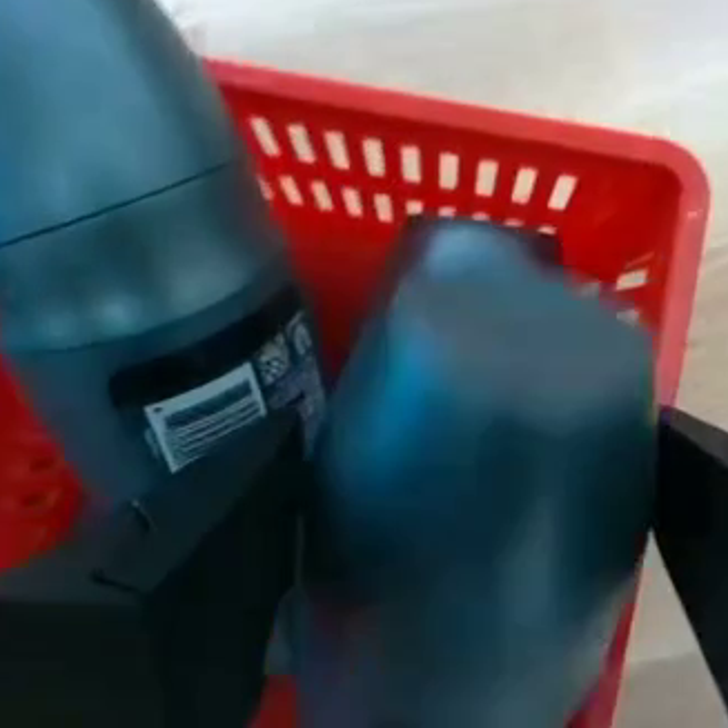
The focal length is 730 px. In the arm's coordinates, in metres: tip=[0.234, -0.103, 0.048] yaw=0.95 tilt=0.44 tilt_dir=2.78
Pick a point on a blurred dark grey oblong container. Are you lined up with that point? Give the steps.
Blurred dark grey oblong container: pixel (477, 439)
Spot straight below the gripper: (487, 451)
Error right in the picture ≈ -0.001 m
Error up in the picture ≈ 0.004 m
Picture right, in the arm's axes = (cos(yaw), sin(yaw)) = (cos(0.95), sin(0.95)) = (0.582, 0.813)
Picture up, in the arm's axes = (-sin(yaw), cos(yaw)) = (-0.813, 0.582)
Move = error right × picture right + error up × picture up = -0.001 × (0.582, 0.813) + 0.004 × (-0.813, 0.582) = (-0.004, 0.002) m
Target = tip + move = (0.234, -0.103) + (-0.004, 0.002) = (0.230, -0.101) m
Length of the move = √((-0.004)² + 0.002²) = 0.004 m
Lined up (within 0.02 m)? 0.004 < 0.02, so yes
